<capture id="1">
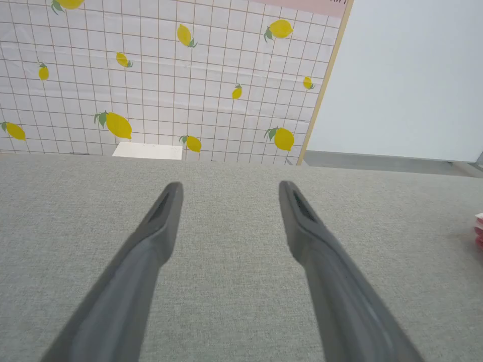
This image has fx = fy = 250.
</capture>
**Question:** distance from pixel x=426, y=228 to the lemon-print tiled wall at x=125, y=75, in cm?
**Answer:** About 79.8 centimeters.

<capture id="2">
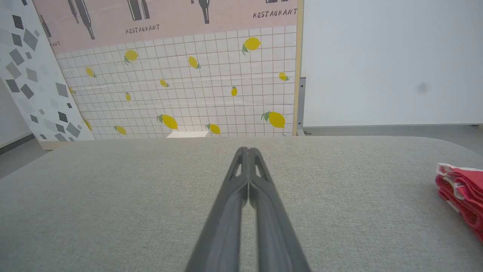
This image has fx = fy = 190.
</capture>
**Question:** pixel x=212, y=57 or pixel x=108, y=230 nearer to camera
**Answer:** Pixel x=108, y=230.

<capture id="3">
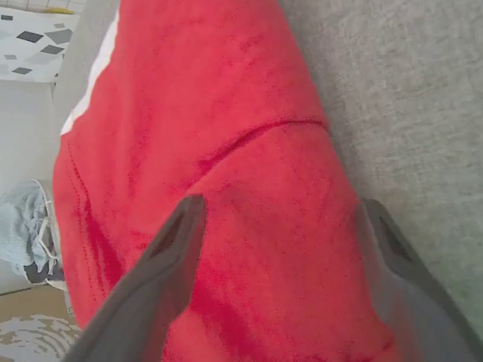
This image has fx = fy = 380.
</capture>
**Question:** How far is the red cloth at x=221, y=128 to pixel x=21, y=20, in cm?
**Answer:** About 132.7 centimeters.

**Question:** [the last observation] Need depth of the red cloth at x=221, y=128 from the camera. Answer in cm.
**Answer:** About 12.4 centimeters.

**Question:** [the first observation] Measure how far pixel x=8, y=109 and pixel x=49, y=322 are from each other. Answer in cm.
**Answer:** About 87.9 centimeters.

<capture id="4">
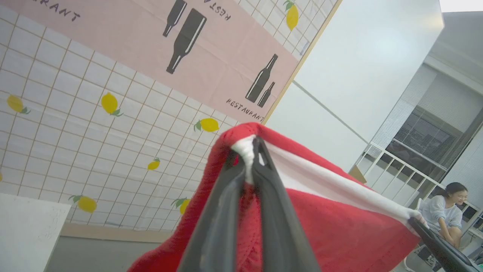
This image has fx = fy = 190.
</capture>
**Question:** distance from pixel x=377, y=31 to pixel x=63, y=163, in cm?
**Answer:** About 143.1 centimeters.

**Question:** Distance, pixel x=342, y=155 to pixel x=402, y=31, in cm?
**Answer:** About 84.4 centimeters.

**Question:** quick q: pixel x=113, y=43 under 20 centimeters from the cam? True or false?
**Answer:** False.

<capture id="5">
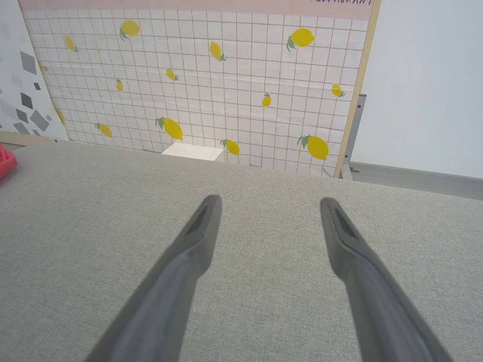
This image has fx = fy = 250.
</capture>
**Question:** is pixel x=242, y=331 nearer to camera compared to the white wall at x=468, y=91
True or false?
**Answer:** True.

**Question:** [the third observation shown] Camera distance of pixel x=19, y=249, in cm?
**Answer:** About 149.6 centimeters.

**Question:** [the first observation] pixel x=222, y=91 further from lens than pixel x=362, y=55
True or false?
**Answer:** False.

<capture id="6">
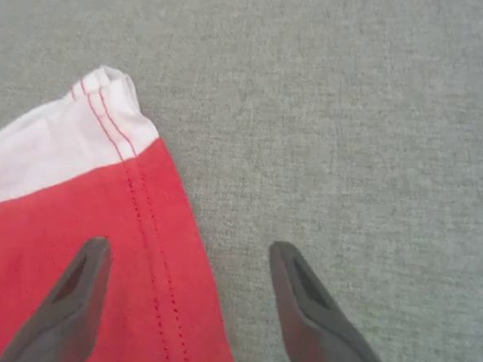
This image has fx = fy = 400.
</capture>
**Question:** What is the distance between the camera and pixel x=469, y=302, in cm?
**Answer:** About 12.7 centimeters.

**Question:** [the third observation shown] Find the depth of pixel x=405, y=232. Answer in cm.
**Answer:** About 11.0 centimeters.

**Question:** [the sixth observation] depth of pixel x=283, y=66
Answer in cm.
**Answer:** About 17.4 centimeters.

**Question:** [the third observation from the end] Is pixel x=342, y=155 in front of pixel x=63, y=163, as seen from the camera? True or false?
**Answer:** False.

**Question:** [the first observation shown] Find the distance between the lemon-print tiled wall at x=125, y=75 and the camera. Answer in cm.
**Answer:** About 70.7 centimeters.

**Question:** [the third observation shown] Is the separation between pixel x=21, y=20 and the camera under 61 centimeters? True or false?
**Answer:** False.

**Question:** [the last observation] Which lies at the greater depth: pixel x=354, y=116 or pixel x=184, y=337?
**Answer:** Pixel x=354, y=116.

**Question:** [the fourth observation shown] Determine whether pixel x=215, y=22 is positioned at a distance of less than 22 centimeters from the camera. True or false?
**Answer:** False.

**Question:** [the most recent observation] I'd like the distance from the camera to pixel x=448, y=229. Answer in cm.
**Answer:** About 13.8 centimeters.

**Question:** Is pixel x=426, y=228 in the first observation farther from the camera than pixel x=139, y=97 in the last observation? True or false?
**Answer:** True.

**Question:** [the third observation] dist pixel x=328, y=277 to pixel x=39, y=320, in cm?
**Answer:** About 191.4 centimeters.

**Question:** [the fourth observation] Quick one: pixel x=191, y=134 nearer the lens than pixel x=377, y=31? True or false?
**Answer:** True.

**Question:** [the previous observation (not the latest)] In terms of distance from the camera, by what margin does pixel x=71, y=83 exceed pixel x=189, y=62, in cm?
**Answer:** About 18.7 centimeters.

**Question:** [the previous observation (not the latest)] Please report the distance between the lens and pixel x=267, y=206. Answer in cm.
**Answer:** About 35.3 centimeters.

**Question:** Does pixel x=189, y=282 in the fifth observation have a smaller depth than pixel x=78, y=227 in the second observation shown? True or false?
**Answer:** True.

